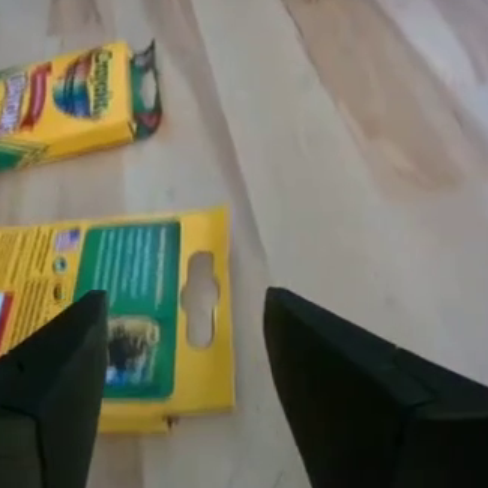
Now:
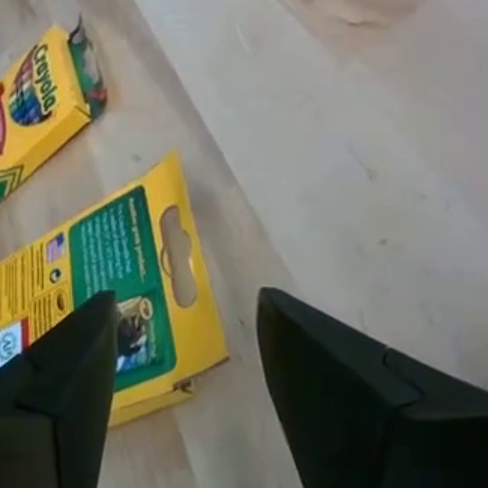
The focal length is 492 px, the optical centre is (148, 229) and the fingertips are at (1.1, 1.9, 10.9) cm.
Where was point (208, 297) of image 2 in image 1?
[226, 350]
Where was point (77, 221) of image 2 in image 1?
[98, 225]
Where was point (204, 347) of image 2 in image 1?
[207, 391]
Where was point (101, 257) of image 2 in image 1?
[116, 268]
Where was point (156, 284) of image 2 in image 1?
[170, 315]
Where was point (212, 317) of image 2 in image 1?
[225, 368]
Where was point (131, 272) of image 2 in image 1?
[146, 294]
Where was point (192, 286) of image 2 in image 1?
[210, 332]
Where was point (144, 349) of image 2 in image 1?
[140, 370]
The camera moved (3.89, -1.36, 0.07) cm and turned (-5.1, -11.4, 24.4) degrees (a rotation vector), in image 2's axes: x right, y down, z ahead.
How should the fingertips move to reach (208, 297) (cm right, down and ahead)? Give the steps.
In image 1: (226, 350)
Lens distortion: small
Without the rotation = (226, 350) rotated by (5.1, 11.4, -24.4) degrees = (363, 246)
Disparity in x = 363 - 208 = 155 px
Pixels from centre = 363 - 148 = 215 px
Depth = (focal length * move right - pixels from centre * move ahead) / disparity = (492 * 3.89 - 215 * 0.07) / 155 = (1913.88 - 15.05) / 155 = 1898.83 / 155 = 12.3 cm
Right of the camera = (x - centre x) * depth / focal length = (208 - 148) * 12.3 / 492 = 1.5 cm
Down from the camera = (y - centre y) * depth / focal length = (297 - 229) * 12.3 / 492 = 1.7 cm
From the fingertips = (right, down, depth) - fingertips = (1.5, 1.7, 12.3) - (1.1, 1.9, 10.9) = (0.4, -0.2, 1.4) cm
Between the fingers? maybe
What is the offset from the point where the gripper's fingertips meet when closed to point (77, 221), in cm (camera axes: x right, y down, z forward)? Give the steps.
In image 1: (98, 225)
Lens distortion: small
Without the rotation = (98, 225) rotated by (5.1, 11.4, -24.4) degrees = (187, 183)
Disparity in x = 187 - 77 = 110 px
Pixels from centre = 187 - 148 = 39 px
Depth = (focal length * move right - pixels from centre * move ahead) / disparity = (492 * 3.89 - 39 * 0.07) / 110 = (1913.88 - 2.73) / 110 = 1911.15 / 110 = 17.4 cm
Right of the camera = (x - centre x) * depth / focal length = (77 - 148) * 17.4 / 492 = -2.5 cm
Down from the camera = (y - centre y) * depth / focal length = (221 - 229) * 17.4 / 492 = -0.3 cm
From the fingertips = (right, down, depth) - fingertips = (-2.5, -0.3, 17.4) - (1.1, 1.9, 10.9) = (-3.6, -2.2, 6.5) cm
Between the fingers? no
